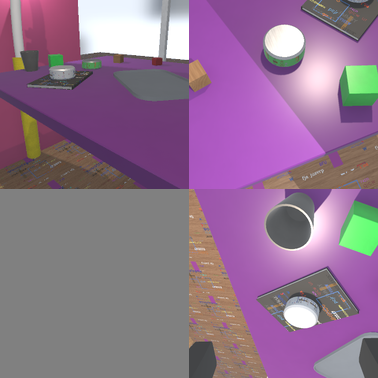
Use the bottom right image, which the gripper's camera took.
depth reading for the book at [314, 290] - 48.3 centimetres
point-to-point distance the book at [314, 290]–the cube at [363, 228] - 20.6 centimetres
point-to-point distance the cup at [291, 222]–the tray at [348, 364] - 50.7 centimetres
